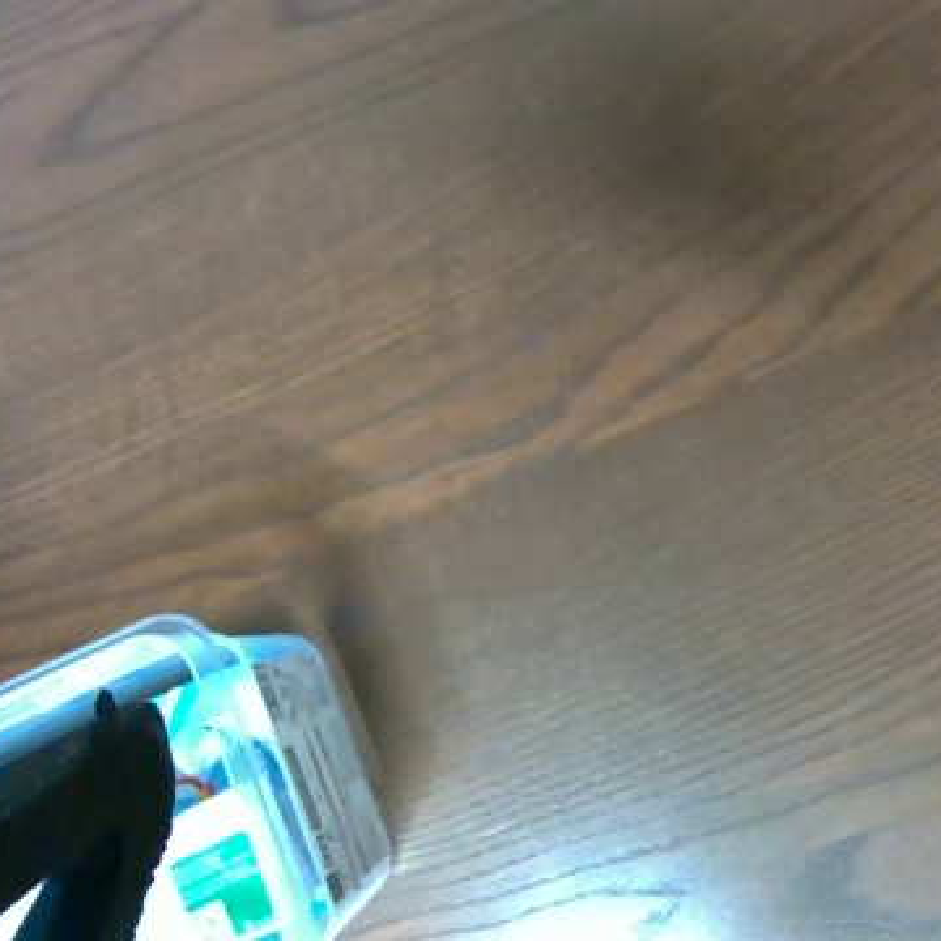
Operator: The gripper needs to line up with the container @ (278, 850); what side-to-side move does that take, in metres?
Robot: Approximately 0.109 m to the left.
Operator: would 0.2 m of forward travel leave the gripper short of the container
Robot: No.
